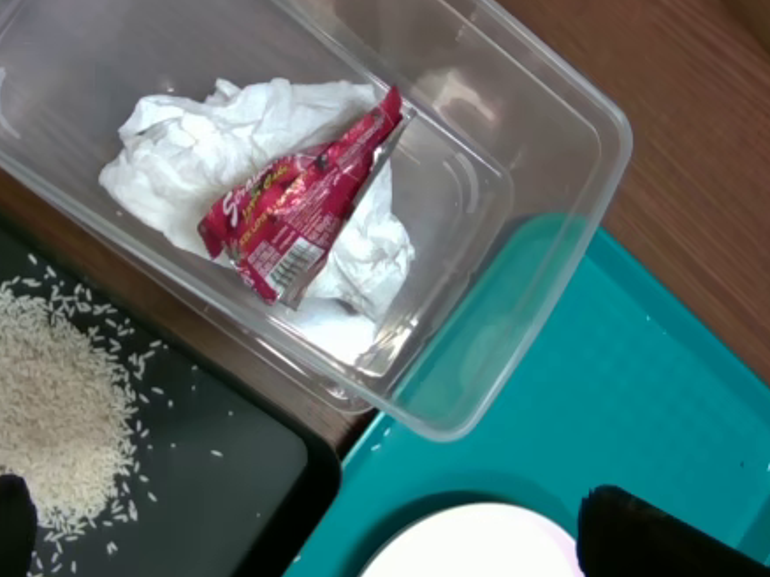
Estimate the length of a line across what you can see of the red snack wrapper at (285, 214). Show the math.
Real span ≈ 10.5 cm
Edge pixels: (239, 274), (360, 118)
Apparent span = sqrt((360 - 239)^2 + (274 - 118)^2) = 197 px
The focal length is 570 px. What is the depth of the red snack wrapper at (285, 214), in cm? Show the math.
Depth = focal length * real span / apparent span = 570 * 10.5 / 197 = 30.4 cm
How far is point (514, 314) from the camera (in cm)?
27.5
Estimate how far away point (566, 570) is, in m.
0.379
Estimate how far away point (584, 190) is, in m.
0.278
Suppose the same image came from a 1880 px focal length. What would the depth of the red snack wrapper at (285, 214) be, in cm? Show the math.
Depth = focal length * real span / apparent span = 1880 * 10.5 / 197 = 100.2 cm
